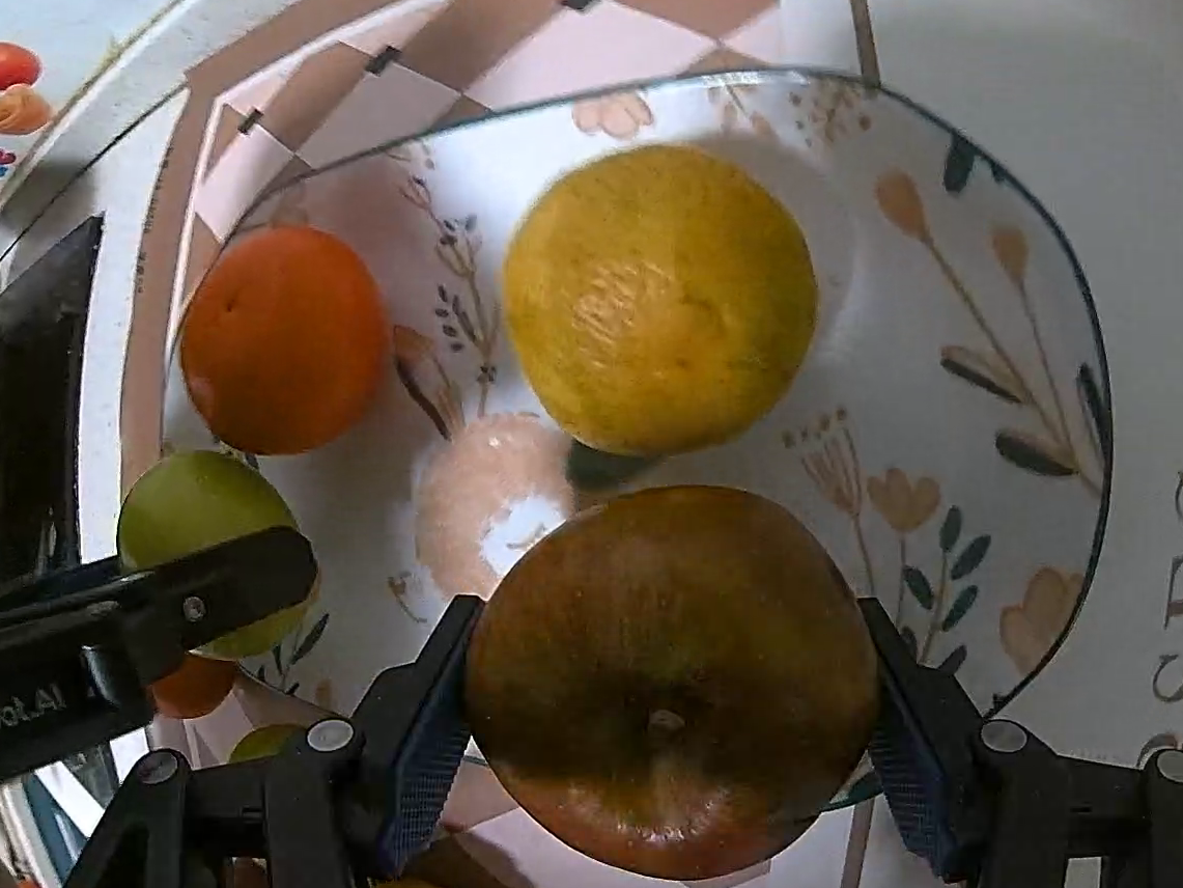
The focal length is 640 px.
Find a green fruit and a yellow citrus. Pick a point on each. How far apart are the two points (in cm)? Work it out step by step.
Green fruit: pixel (198, 498), depth ≈ 13.0 cm
Yellow citrus: pixel (658, 278), depth ≈ 9.7 cm
Gap in the image plane ≈ 12.2 cm
Depth gap = 13.0 − 9.7 = 3.3 cm
Distance = √(gap in the image plane² + depth gap²) = √(12.2² + 3.3²) = 12.6 cm
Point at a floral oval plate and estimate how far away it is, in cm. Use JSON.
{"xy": [940, 433], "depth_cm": 12.6}
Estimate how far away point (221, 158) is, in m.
0.218
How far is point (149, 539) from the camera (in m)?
0.125
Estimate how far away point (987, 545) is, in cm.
11.7
